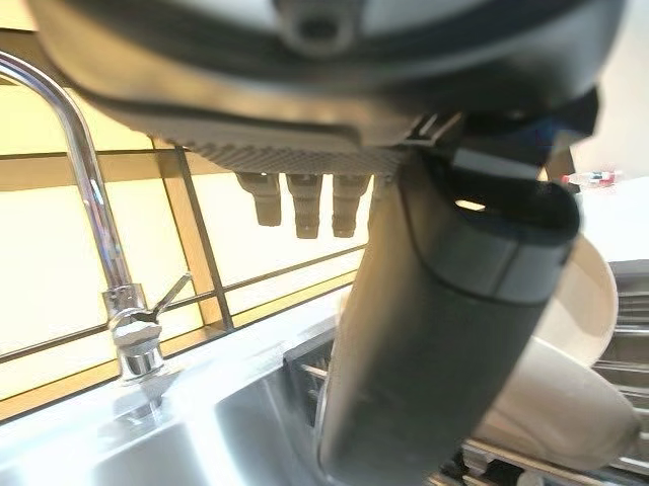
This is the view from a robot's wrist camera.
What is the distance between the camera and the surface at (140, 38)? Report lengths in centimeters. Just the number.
4.0
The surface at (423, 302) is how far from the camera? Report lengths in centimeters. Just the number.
5.6
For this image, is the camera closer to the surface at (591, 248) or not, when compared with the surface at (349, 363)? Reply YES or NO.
NO
